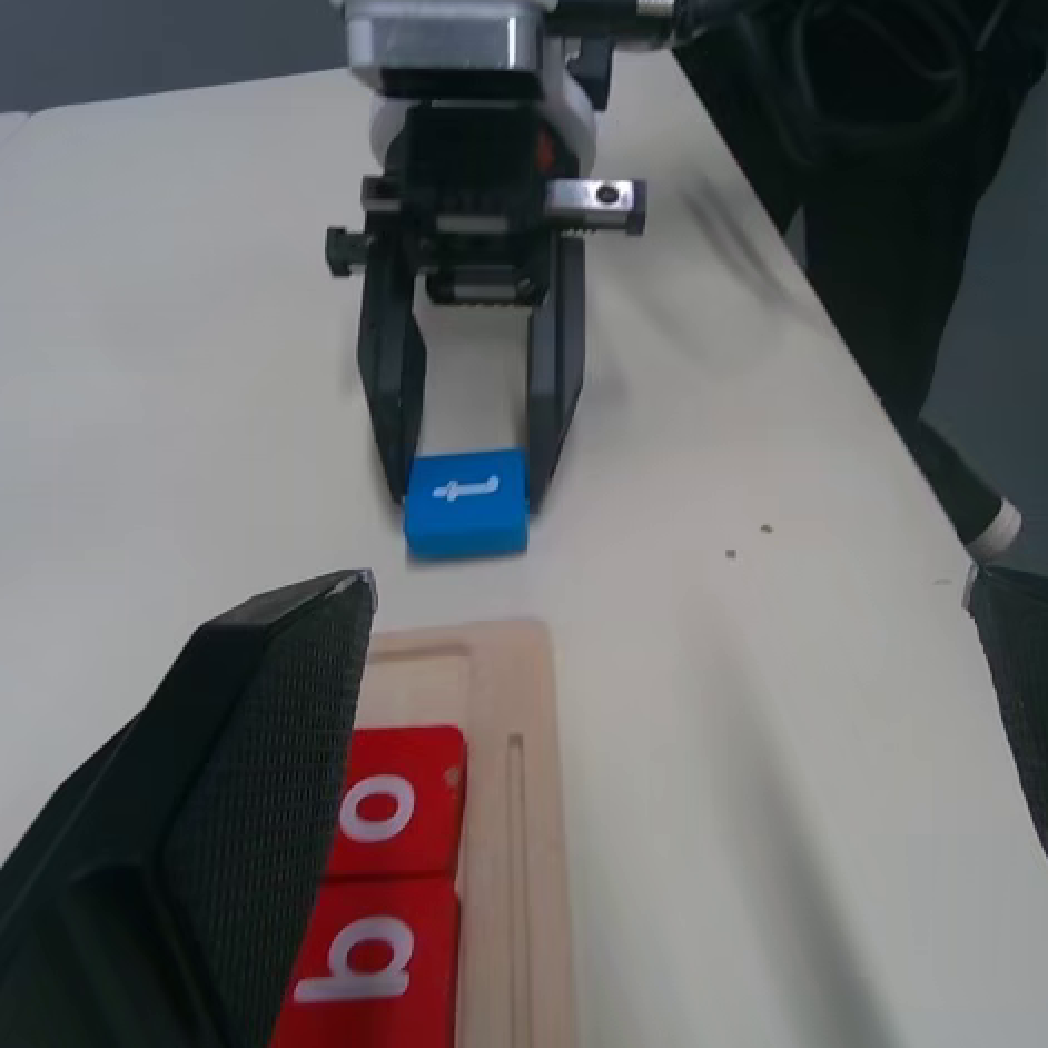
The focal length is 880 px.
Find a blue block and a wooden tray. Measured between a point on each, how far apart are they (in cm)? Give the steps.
Blue block: pixel (463, 503), depth ≈ 22.5 cm
Wooden tray: pixel (479, 679), depth ≈ 19.4 cm
Offset in the image plane ≈ 4.1 cm
Depth offset = 22.5 - 19.4 = 3.1 cm
Total distance = √(offset in the image plane² + depth offset²) = √(4.1² + 3.1²) = 5.1 cm
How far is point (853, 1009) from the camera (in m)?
0.146
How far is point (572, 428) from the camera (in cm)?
26.5
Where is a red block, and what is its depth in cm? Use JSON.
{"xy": [401, 813], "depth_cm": 16.4}
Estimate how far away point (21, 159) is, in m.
0.487
